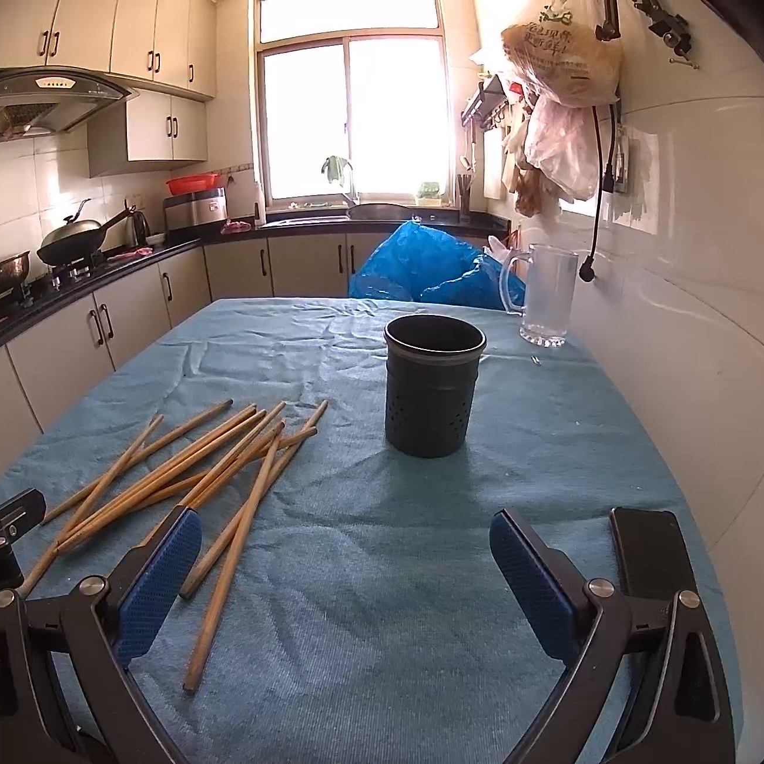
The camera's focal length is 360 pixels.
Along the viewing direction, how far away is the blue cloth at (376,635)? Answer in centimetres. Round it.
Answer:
17 centimetres.
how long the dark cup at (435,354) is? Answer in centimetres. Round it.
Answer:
12 centimetres.
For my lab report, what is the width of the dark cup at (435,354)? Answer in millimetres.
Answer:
69 millimetres.
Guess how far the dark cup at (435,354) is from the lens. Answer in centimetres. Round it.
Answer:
24 centimetres.
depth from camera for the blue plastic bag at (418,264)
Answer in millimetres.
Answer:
849 millimetres.
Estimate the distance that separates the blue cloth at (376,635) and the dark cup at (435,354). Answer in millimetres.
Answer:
184 millimetres.
